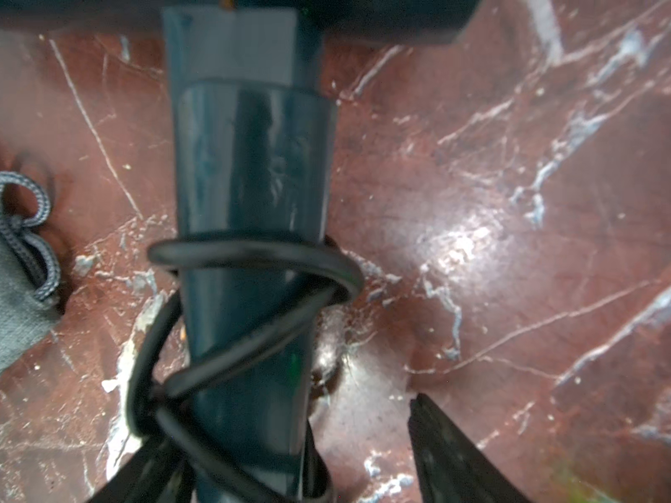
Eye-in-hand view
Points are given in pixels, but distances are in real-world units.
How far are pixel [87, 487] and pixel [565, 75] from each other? Close to 25.8 cm.
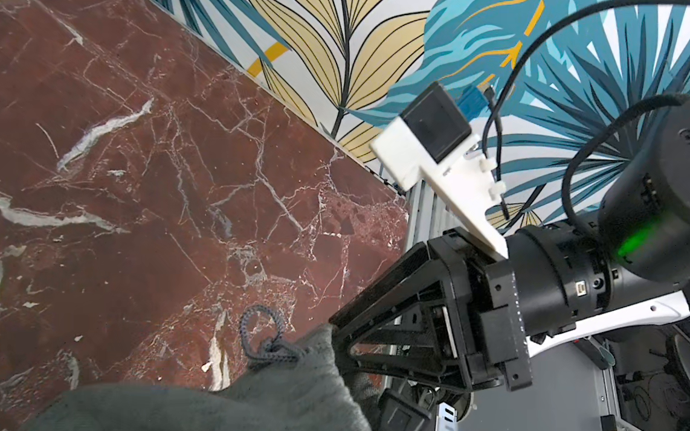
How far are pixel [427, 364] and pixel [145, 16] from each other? Close to 51.3 cm.
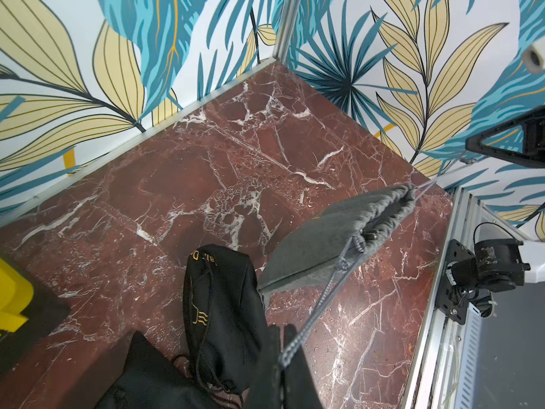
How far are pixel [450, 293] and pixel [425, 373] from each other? Close to 18.2 cm.
